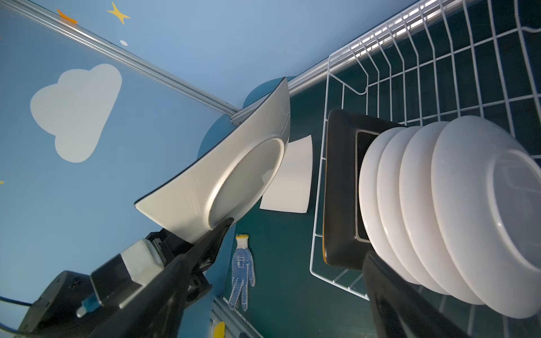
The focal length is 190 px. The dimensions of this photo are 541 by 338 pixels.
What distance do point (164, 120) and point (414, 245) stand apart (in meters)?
0.795

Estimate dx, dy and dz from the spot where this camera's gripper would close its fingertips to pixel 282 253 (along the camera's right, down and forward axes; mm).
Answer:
(33, 221, 458)

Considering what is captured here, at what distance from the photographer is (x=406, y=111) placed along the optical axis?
386 mm

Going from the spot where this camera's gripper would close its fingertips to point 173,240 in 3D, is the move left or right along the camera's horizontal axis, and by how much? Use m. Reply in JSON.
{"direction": "left", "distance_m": 0.127}

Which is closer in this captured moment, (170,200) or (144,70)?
(170,200)

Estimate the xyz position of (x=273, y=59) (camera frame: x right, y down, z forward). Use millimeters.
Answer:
(5, -276, 585)

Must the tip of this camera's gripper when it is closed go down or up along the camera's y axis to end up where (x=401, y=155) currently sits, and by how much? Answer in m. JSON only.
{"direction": "up", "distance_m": 0.049}

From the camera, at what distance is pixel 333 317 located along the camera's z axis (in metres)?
0.400

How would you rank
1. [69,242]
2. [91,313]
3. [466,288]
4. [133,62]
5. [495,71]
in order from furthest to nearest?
1. [133,62]
2. [69,242]
3. [495,71]
4. [91,313]
5. [466,288]

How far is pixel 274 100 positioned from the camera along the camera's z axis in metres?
0.237

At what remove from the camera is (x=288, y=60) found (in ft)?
1.900

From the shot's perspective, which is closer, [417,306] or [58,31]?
[417,306]

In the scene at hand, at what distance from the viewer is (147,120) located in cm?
68.7

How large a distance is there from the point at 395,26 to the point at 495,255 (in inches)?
15.04

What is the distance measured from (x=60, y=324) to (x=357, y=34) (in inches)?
27.17

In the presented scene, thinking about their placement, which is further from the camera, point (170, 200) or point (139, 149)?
point (139, 149)

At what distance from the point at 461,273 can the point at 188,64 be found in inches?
30.83

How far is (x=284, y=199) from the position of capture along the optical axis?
59.5 cm

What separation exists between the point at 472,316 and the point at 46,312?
0.514 m

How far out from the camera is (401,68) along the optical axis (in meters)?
0.415

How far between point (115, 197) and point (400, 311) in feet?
2.537

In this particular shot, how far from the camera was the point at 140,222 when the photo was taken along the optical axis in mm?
639

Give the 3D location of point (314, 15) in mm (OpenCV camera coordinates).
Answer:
(101, -305, 445)

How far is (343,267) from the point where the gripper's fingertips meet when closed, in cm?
18.6

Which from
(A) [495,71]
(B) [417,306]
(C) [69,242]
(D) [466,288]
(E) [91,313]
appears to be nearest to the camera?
(B) [417,306]

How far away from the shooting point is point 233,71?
26.12 inches

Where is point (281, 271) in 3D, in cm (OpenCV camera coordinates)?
(2.8, 31.1, 53.8)
